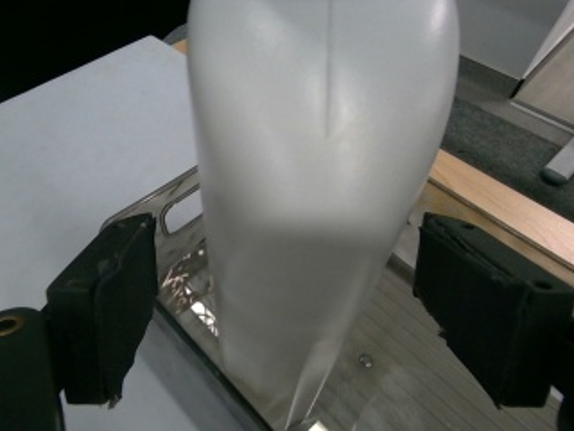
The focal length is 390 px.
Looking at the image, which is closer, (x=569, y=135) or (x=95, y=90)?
(x=95, y=90)

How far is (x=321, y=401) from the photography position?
216 millimetres

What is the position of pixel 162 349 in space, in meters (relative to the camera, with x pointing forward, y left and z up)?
(0.227, 0.075, -0.080)

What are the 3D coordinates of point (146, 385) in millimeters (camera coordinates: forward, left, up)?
(214, 80, -96)

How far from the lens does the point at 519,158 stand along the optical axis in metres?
1.29

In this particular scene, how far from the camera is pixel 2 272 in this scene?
0.813ft

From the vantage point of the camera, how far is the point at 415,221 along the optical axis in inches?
9.76

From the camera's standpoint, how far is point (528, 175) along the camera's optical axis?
125.2 cm

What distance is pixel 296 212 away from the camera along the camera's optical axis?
72 mm

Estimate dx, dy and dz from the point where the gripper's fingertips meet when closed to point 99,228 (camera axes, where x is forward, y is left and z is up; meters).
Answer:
(0.147, 0.129, -0.003)

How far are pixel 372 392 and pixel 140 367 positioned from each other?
0.435 ft

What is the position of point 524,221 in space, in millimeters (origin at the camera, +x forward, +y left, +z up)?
(325, -187, -5)

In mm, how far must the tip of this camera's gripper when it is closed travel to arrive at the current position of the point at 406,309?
168

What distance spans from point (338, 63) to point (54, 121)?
35.7 centimetres

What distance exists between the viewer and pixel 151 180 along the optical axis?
1.004ft

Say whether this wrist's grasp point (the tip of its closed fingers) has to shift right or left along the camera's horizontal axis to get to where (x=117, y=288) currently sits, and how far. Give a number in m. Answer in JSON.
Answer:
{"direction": "left", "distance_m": 0.031}

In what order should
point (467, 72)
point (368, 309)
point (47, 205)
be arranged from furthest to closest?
point (467, 72), point (47, 205), point (368, 309)

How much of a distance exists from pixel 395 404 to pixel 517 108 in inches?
59.47

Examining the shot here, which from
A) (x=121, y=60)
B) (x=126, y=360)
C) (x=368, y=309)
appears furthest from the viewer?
(x=121, y=60)

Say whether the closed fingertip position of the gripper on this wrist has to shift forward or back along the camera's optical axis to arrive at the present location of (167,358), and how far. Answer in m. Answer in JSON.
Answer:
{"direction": "forward", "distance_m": 0.111}

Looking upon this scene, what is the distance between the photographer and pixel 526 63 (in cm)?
145.8

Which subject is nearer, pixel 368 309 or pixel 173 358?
pixel 173 358

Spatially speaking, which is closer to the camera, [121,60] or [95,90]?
[95,90]

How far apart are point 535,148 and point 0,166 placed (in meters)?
1.46

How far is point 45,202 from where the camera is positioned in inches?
11.23

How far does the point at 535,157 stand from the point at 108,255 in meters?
1.48
